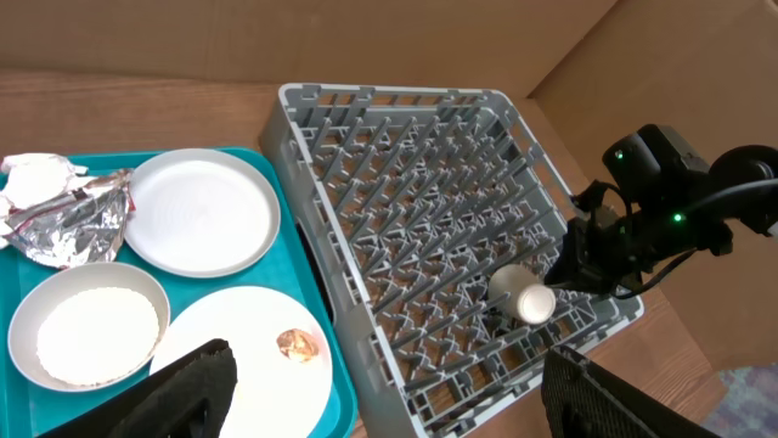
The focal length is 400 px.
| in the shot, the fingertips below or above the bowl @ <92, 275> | Below |
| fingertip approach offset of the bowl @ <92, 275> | 10.0 inches |
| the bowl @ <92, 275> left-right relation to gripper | Left |
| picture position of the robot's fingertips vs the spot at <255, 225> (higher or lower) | Lower |
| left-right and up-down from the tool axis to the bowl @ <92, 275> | 11.6 inches to the left; 5.8 inches down |
